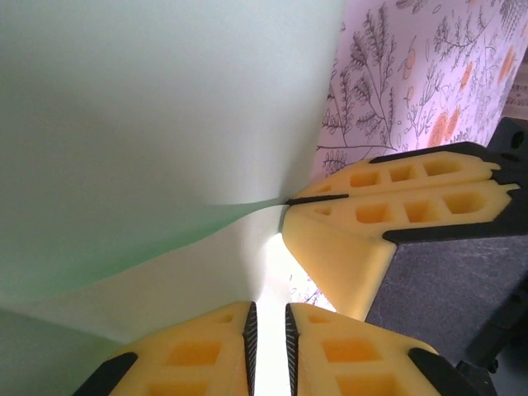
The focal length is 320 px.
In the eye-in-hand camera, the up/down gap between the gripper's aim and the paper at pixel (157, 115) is 5.9 cm up.
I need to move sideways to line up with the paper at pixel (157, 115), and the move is 2.4 cm to the left.
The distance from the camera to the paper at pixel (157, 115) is 6.5 cm.
